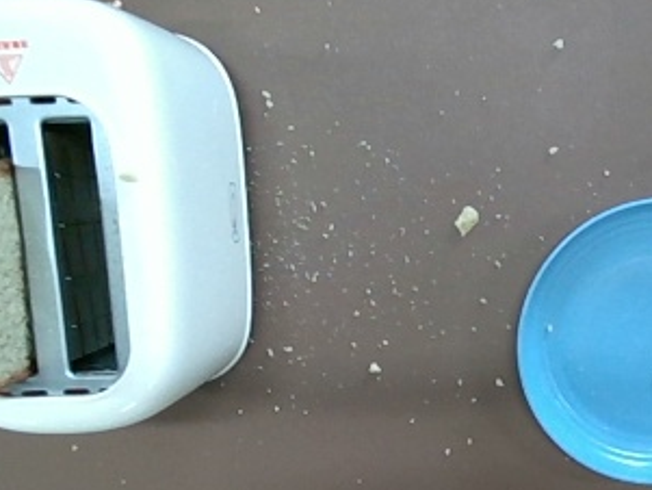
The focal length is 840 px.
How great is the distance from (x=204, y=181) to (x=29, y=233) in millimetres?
98

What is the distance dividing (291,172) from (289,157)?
1.0 centimetres

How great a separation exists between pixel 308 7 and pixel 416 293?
7.98 inches

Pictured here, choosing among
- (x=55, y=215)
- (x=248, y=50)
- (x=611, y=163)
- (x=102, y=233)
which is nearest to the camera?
(x=55, y=215)

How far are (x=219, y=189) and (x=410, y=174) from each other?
0.131 meters

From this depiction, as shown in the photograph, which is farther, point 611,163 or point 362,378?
point 362,378

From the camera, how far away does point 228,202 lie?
55.0 centimetres

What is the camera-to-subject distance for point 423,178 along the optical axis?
0.579 meters

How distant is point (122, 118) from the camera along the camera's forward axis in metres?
0.443

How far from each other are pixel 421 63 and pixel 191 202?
0.630 ft

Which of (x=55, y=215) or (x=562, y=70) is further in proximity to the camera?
(x=562, y=70)

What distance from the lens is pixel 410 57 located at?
0.576 m

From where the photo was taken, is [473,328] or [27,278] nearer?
[27,278]

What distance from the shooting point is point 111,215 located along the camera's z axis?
0.446m

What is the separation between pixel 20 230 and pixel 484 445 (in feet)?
1.073

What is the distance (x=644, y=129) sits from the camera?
0.552 metres

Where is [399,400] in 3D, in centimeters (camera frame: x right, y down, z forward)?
(5.2, 11.0, 59.2)

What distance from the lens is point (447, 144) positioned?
1.886ft

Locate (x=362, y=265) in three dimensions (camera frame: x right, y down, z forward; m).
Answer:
(0.027, 0.015, 0.590)

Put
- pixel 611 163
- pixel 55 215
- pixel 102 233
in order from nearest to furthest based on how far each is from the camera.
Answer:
pixel 55 215 → pixel 102 233 → pixel 611 163

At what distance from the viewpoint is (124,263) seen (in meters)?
0.445

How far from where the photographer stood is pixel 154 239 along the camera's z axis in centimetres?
44.7

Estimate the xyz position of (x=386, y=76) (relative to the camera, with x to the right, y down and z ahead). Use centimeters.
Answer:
(4.2, -11.1, 57.9)
